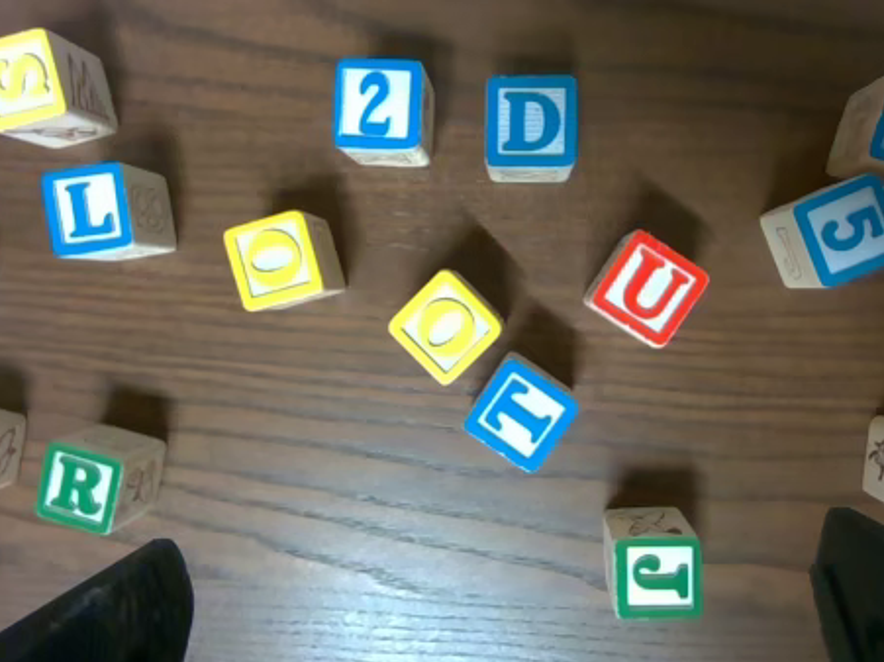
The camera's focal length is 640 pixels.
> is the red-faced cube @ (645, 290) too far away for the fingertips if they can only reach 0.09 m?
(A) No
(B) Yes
(B)
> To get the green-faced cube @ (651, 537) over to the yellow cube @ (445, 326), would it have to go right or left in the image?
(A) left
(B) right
(A)
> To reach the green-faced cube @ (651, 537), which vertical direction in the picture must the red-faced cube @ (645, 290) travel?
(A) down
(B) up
(A)
